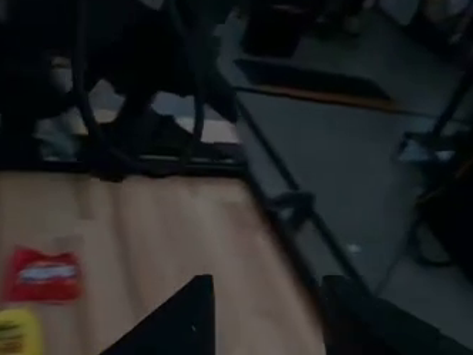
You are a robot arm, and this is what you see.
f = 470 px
| the red packet located at (x=43, y=275) width estimate | 7.8 cm. |
| the red packet located at (x=43, y=275) depth | 52.0 cm. |
